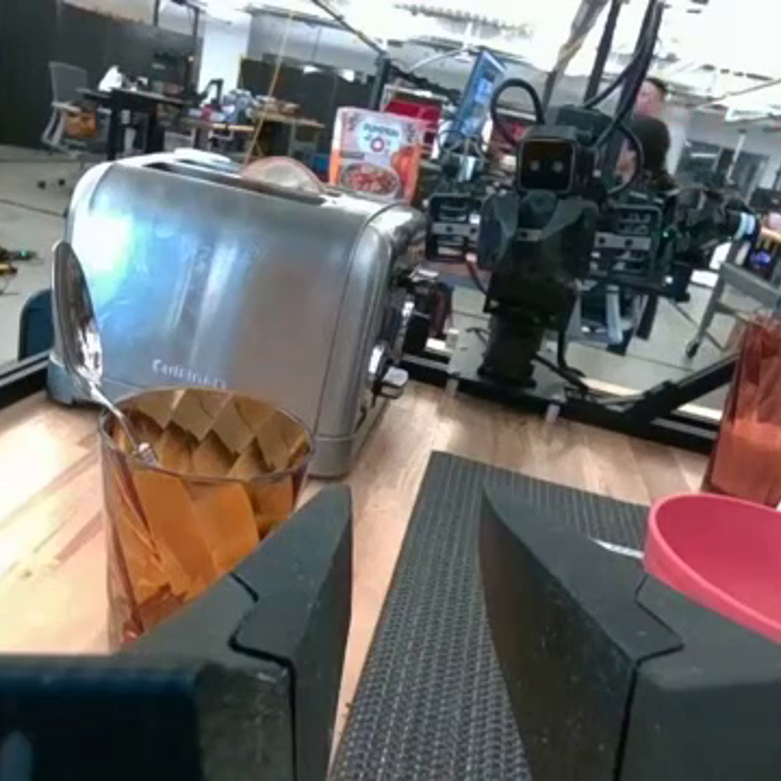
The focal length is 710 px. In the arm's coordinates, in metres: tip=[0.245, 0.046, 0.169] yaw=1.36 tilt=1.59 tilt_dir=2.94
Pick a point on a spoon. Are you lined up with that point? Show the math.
Spoon: at (74, 313)
Spot straight below the gripper: below the image
Offset right in the image ≈ -0.198 m
Offset up in the image ≈ 0.382 m
Image right, in the arm's axes = (cos(yaw), sin(yaw)) = (cos(1.36), sin(1.36)) = (0.209, 0.978)
Image up, in the arm's axes = (-sin(yaw), cos(yaw)) = (-0.978, 0.209)
Move = offset right × image right + offset up × image up = -0.198 × (0.209, 0.978) + 0.382 × (-0.978, 0.209) = (-0.415, -0.114) m
New position = tip + move = (0.245, 0.046) + (-0.415, -0.114) = (-0.170, -0.068) m
Distance to move = √((-0.415)² + (-0.114)²) = 0.430 m
Lined up (within 0.02 m)? 0.430 ≥ 0.02, so no
